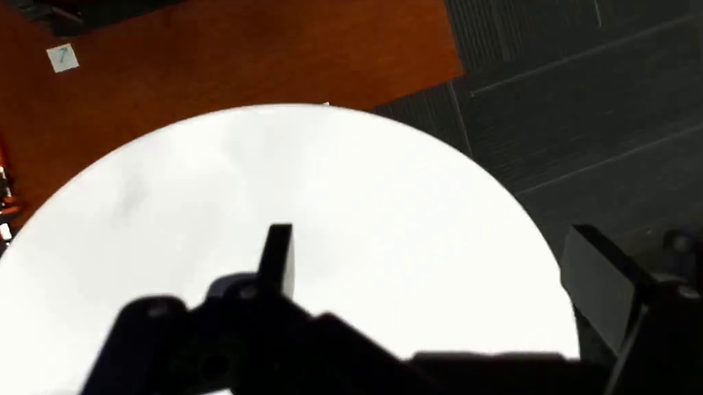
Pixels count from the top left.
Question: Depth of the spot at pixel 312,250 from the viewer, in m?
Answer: 0.465

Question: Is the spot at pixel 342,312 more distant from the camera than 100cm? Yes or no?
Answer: No.

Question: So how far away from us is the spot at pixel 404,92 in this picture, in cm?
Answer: 123.5

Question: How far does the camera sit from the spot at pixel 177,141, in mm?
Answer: 424

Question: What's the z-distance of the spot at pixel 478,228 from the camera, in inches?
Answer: 19.5

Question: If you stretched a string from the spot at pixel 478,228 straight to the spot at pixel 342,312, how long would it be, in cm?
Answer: 15.6

